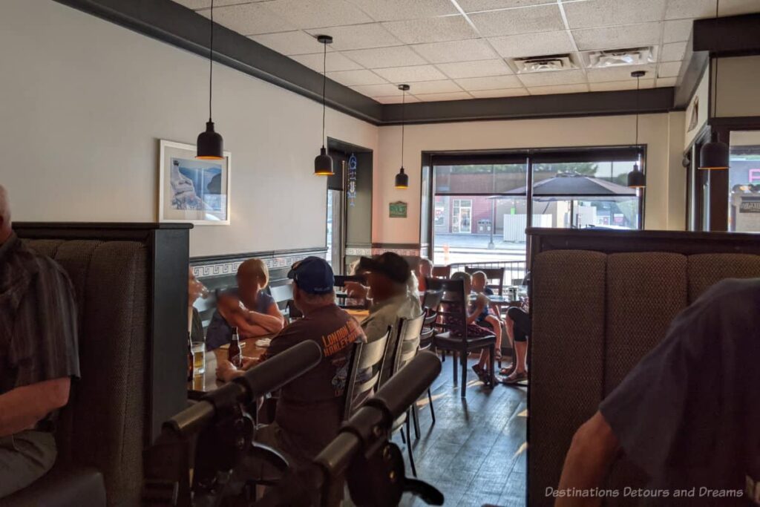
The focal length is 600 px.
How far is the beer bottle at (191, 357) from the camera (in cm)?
262.2
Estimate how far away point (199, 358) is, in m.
2.70
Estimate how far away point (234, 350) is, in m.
2.99
